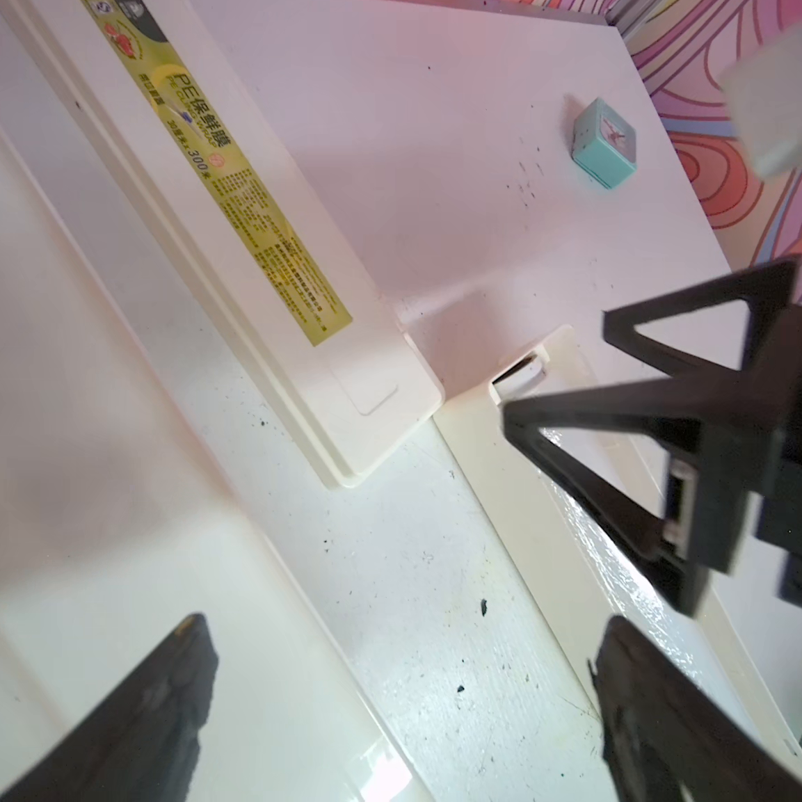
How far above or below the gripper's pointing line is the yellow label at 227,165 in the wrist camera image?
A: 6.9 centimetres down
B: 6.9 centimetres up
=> B
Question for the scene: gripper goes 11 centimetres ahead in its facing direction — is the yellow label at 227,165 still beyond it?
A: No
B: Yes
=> B
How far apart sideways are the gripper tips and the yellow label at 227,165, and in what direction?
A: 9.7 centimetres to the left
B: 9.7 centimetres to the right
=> A
